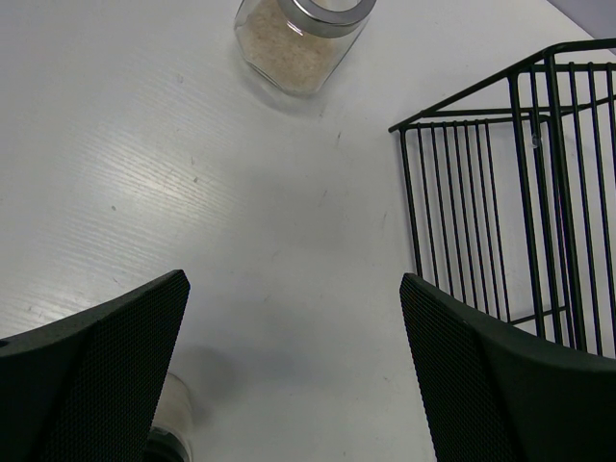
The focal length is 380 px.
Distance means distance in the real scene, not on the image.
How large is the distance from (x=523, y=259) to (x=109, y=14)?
447 mm

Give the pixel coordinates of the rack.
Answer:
[520, 192]

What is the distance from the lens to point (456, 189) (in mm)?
378

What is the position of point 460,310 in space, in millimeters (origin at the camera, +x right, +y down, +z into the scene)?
(42, 21, 102)

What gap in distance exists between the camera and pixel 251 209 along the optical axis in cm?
31.5

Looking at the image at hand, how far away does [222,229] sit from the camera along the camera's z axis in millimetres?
307

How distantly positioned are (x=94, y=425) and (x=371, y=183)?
0.30m

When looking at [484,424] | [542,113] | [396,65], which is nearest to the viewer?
[484,424]

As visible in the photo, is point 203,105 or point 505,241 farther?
point 505,241

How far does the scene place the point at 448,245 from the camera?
14.74 inches

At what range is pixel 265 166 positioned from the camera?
31.8cm

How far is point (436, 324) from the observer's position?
0.11m

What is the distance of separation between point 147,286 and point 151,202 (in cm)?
18.3

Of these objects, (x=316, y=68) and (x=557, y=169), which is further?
(x=316, y=68)

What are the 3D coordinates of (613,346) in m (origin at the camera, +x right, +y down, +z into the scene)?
(0.372, 0.138, 0.451)

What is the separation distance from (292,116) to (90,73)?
6.17 inches

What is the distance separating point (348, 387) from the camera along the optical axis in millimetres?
343

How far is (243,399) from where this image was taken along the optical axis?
313mm
